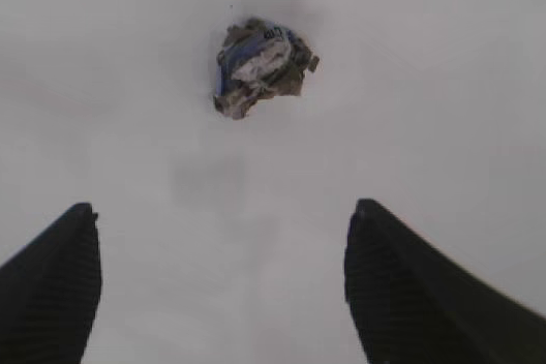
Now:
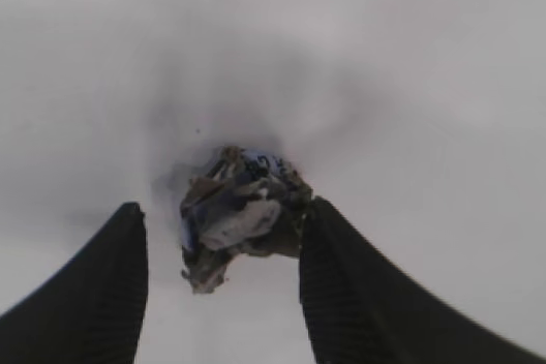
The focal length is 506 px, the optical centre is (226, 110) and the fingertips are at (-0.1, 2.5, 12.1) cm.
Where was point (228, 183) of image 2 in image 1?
[254, 34]
